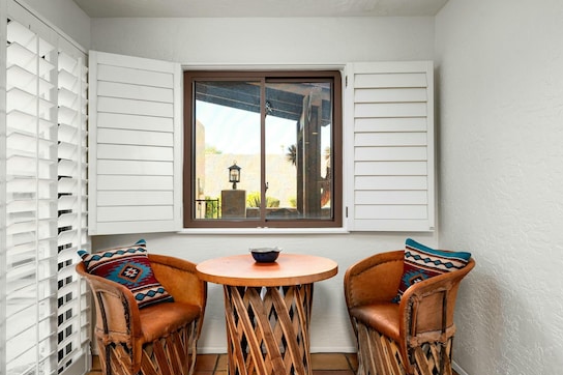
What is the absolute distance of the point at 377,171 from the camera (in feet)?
9.34

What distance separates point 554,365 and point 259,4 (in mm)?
2715

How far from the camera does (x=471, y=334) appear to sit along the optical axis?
2430mm

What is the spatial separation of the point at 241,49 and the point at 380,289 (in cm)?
202

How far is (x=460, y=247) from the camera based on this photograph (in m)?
2.61

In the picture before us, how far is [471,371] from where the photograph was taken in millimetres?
2425

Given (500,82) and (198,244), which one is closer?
(500,82)

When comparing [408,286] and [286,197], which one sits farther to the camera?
[286,197]

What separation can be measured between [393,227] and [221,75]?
1771 millimetres

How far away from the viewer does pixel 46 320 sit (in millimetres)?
2055

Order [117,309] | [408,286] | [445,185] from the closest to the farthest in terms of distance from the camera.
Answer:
[117,309]
[408,286]
[445,185]

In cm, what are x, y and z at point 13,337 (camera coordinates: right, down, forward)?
(-129, 72, 174)

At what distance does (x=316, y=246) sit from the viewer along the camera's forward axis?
2.92 metres

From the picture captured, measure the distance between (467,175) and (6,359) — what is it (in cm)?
280

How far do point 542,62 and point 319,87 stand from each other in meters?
1.57

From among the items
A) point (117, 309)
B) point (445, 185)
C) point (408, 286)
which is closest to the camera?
point (117, 309)

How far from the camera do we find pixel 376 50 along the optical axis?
297 cm

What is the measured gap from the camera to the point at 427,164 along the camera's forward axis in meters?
2.83

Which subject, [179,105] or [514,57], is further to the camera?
[179,105]

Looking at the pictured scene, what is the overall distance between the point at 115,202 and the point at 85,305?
2.39 feet

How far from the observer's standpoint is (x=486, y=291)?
2269 millimetres

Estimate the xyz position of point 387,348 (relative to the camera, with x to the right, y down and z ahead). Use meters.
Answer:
(0.57, 0.87, 2.05)

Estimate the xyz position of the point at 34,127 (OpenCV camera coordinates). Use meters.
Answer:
(-1.32, -0.32, 1.95)
